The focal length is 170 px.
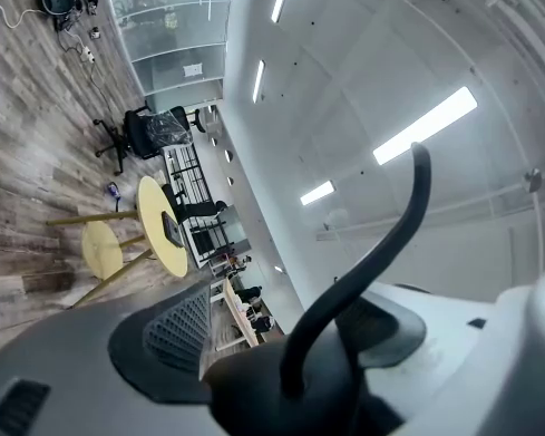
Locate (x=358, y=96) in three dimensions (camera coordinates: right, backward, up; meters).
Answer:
(1.529, -2.306, 2.095)

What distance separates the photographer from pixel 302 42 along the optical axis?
8.361ft

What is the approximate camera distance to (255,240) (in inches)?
251.31

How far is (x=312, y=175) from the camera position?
4.42 m

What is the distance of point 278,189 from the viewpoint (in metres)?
5.03

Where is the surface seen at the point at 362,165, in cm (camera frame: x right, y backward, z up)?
(173.8, -289.1, 97.2)

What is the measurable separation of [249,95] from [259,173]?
9.693ft

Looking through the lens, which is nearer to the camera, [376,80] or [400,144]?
[400,144]

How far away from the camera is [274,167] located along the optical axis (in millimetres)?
5103

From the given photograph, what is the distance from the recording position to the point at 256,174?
16.072 feet

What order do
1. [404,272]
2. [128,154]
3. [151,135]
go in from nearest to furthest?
[151,135], [128,154], [404,272]

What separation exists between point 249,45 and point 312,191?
439.0 centimetres

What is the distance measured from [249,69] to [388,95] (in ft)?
14.09

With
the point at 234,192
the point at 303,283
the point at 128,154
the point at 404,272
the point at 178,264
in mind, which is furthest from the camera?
the point at 234,192

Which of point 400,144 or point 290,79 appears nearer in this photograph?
point 400,144

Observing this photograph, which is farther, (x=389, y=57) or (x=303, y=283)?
(x=303, y=283)

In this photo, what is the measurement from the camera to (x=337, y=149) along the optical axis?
10.903 feet

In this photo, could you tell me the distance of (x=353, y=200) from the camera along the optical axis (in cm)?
344.0

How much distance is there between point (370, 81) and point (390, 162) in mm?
1379

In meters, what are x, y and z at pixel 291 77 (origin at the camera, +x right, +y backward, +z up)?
(0.499, -3.428, 3.585)

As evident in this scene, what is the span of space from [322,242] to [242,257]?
10.195 ft

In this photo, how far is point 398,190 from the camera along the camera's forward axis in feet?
7.83

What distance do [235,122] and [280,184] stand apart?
8.530 feet
